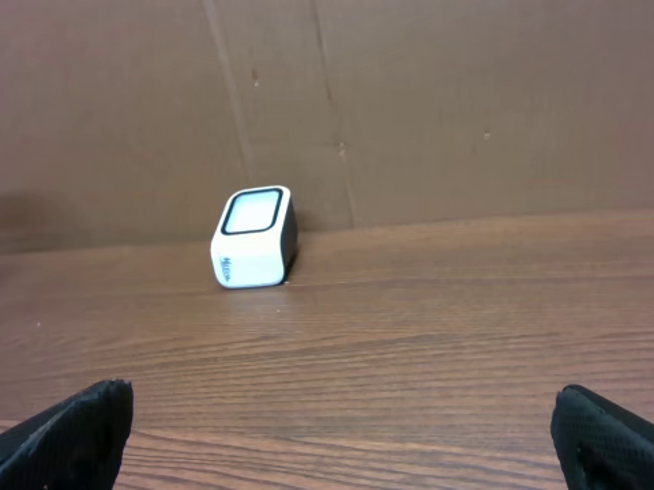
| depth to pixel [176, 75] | 0.626 m |
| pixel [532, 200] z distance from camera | 0.570 m |
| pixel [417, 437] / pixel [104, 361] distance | 0.332 m |
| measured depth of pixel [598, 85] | 0.492 m |
